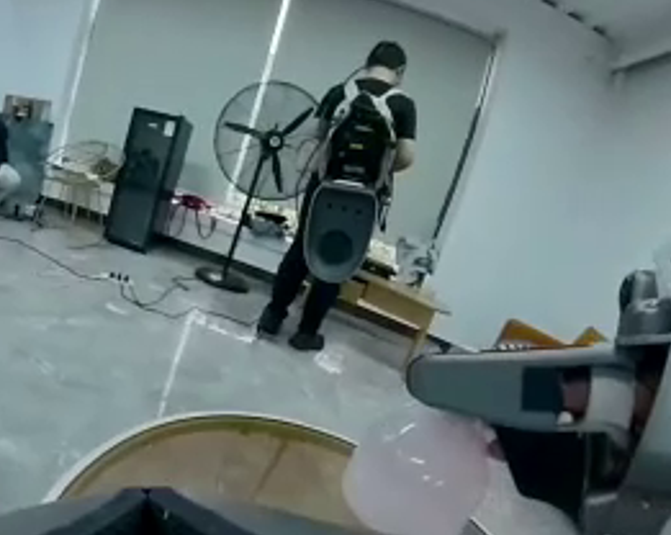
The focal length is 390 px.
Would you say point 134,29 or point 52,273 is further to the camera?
point 134,29

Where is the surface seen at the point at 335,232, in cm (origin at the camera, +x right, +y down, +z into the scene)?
(0.2, -15.7, 186.3)

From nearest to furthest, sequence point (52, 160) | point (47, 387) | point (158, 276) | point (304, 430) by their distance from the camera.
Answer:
point (304, 430), point (47, 387), point (158, 276), point (52, 160)

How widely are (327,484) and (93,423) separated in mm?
726

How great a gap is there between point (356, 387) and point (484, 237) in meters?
1.909

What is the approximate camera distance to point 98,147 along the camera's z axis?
107.39 inches

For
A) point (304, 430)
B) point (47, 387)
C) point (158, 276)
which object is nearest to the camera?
point (304, 430)

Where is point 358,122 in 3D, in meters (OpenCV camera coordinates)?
(0.128, -0.637, 1.795)

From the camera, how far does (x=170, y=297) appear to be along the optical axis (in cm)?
201.8

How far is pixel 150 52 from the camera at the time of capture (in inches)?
114.68

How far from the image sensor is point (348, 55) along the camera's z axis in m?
3.166

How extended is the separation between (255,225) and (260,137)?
0.829 m

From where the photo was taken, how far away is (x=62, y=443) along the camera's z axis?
2.405 feet

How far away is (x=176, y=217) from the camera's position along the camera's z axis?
9.900ft

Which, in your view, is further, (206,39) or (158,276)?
(206,39)

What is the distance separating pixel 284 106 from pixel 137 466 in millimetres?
2531

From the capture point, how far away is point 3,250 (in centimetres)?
156.9

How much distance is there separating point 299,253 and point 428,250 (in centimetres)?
145.6

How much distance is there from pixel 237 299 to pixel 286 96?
1.361 m

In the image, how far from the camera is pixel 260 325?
6.984 ft

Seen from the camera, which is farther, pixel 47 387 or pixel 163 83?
pixel 163 83

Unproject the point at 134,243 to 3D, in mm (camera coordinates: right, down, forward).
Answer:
(-1405, -201, 2545)

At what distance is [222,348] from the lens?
170.1cm
